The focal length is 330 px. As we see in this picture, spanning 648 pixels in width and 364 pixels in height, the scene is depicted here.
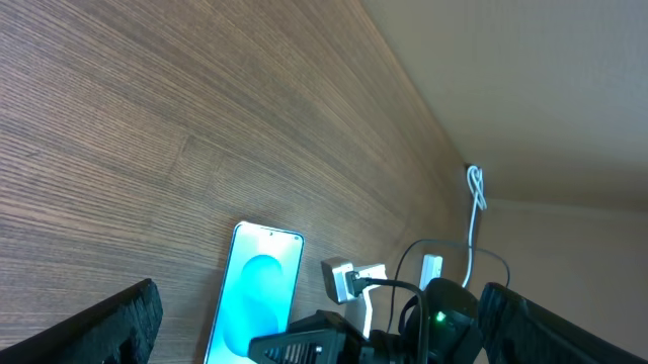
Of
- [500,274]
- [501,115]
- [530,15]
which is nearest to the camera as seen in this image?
[530,15]

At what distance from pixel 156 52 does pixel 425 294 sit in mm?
320

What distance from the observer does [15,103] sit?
19.2cm

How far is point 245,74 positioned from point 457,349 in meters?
0.328

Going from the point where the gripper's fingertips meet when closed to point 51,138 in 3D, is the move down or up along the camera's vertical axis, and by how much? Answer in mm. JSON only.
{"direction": "up", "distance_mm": 62}

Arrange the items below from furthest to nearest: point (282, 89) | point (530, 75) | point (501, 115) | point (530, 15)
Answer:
point (501, 115)
point (530, 75)
point (530, 15)
point (282, 89)

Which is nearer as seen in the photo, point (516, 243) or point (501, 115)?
point (501, 115)

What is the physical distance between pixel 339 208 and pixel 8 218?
326 mm

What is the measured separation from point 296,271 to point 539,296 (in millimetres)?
793

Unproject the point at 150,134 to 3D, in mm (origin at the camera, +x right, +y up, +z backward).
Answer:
(-134, 37, -251)

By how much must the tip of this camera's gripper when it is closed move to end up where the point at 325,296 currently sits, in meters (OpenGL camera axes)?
(0.002, -0.116, -0.336)

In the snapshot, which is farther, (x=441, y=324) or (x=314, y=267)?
(x=314, y=267)

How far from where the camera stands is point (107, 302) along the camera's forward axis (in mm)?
75

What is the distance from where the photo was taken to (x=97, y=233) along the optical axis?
0.228m

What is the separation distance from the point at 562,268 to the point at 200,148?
37.67 inches

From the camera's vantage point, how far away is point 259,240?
1.082 ft

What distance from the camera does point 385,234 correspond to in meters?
0.546

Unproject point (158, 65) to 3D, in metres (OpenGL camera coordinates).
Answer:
(-0.129, 0.092, -0.253)

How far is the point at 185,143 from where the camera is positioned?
273 mm

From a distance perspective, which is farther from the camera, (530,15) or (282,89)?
(530,15)

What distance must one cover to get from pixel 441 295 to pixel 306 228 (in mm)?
167

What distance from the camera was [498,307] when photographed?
8.5cm

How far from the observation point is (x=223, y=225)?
30.6cm

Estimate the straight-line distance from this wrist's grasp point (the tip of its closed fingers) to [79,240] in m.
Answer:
0.206

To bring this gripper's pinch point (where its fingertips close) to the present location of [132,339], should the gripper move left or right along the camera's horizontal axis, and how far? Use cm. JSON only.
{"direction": "left", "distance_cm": 4.7}

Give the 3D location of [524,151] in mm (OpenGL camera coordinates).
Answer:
(433, 69, -703)

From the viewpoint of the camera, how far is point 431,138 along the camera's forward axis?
672 millimetres
